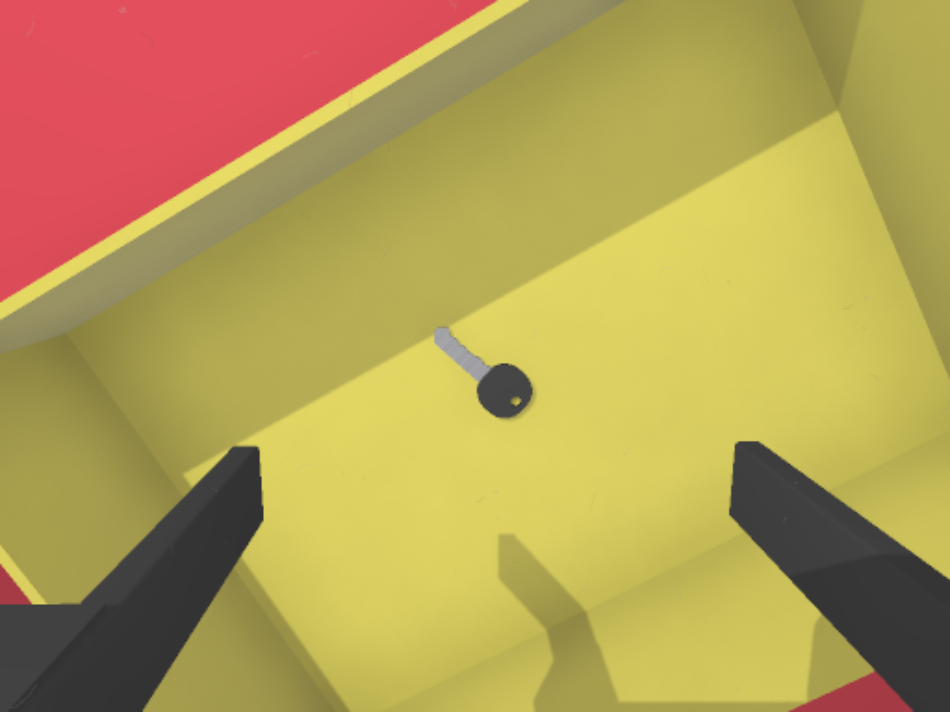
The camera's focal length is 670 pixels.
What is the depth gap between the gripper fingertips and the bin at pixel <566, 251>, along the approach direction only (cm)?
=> ~10.6 cm
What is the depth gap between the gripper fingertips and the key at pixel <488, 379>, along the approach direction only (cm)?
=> ~10.5 cm
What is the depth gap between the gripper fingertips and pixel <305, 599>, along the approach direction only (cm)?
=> ~11.2 cm
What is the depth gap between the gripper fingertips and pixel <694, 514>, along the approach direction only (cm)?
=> ~10.7 cm
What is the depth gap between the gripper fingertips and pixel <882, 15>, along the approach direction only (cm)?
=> ~6.2 cm
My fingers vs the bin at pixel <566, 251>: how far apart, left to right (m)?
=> 0.032 m right
